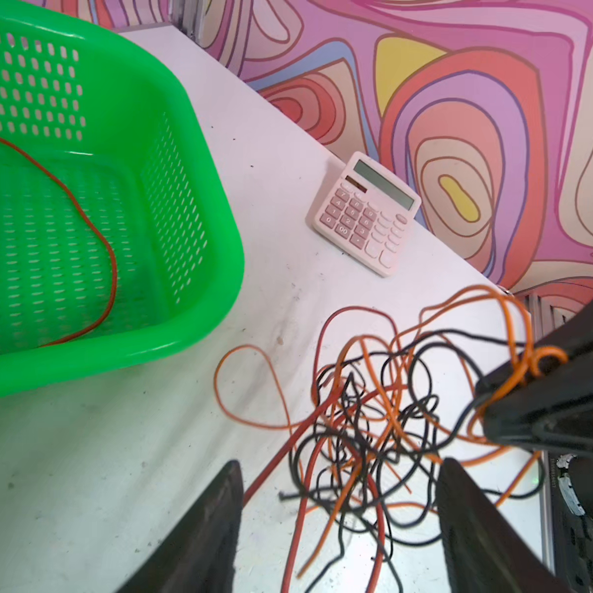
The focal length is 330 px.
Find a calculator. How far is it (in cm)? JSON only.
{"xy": [362, 217], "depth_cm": 43.4}
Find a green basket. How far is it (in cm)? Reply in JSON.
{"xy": [7, 68], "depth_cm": 24.5}
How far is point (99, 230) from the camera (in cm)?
27.6
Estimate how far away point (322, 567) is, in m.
0.232
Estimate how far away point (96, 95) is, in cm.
27.8
